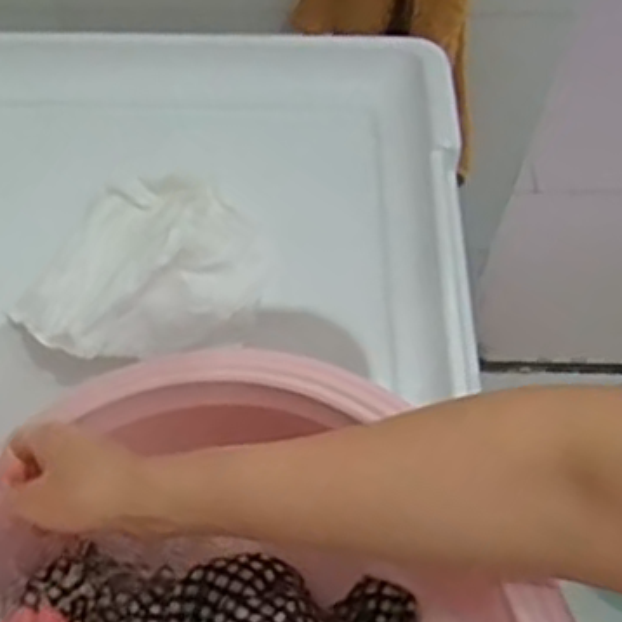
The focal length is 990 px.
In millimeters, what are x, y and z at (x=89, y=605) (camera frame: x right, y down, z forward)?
(-133, 176, 589)

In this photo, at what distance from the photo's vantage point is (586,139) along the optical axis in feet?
5.870

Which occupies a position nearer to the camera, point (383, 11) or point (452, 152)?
point (452, 152)

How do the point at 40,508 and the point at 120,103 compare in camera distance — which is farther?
the point at 120,103

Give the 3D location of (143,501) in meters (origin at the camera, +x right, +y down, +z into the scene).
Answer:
(-0.079, 0.089, 0.462)

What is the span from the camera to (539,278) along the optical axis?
1527 millimetres

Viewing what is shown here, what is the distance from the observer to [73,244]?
2.314 feet

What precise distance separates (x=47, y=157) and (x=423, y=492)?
0.466 m

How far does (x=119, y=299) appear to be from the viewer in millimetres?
700

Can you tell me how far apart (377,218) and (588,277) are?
870 millimetres

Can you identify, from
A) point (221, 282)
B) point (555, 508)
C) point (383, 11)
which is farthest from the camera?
point (383, 11)

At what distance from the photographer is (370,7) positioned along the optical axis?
2.982 feet

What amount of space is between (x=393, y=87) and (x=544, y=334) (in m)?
0.809

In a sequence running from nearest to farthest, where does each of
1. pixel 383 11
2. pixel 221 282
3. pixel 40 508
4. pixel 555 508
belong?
pixel 555 508
pixel 40 508
pixel 221 282
pixel 383 11

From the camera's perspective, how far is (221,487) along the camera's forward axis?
45.0 cm

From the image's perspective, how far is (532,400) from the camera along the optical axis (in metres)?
0.392

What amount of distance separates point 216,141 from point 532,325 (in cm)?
84.8

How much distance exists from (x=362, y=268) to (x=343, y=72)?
173mm

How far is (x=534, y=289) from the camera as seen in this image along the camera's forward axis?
152.3cm

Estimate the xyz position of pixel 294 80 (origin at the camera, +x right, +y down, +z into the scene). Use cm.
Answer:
(-1.4, -18.7, 80.3)

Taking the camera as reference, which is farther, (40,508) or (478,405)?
(40,508)

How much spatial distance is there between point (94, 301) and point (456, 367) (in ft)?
0.845

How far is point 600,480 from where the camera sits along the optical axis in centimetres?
37.2
